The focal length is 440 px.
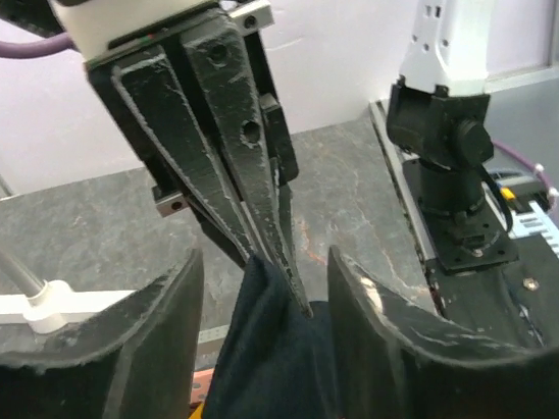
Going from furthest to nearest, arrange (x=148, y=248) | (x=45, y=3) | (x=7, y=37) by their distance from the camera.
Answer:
(x=7, y=37), (x=148, y=248), (x=45, y=3)

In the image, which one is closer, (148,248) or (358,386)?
(358,386)

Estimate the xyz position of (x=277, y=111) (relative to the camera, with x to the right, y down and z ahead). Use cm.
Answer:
(-0.1, -4.8, 21.3)

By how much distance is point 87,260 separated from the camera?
591 millimetres

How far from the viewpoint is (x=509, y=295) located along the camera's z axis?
38.8 cm

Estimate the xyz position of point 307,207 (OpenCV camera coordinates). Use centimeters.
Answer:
(3.5, -0.3, 56.5)

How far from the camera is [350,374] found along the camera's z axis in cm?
12.1

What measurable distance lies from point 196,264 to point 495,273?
13.83 inches

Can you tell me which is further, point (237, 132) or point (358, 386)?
point (237, 132)

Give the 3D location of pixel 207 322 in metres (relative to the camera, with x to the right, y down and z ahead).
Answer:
(-0.074, 0.116, 0.452)

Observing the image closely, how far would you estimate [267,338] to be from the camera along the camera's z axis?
0.555 ft

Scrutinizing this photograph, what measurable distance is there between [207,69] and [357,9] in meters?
0.569

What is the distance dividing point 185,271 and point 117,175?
71.0 centimetres

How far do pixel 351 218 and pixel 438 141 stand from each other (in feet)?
0.529

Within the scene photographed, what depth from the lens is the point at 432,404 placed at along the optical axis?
2.42 inches

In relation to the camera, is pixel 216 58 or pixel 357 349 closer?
pixel 357 349

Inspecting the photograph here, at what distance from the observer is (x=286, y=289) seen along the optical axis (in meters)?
0.179

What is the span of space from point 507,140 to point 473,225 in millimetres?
189

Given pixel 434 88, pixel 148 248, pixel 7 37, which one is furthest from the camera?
pixel 7 37

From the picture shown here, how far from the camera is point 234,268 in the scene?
19.93 inches

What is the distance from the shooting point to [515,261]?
412 mm

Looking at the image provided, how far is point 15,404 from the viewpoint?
4.7 centimetres
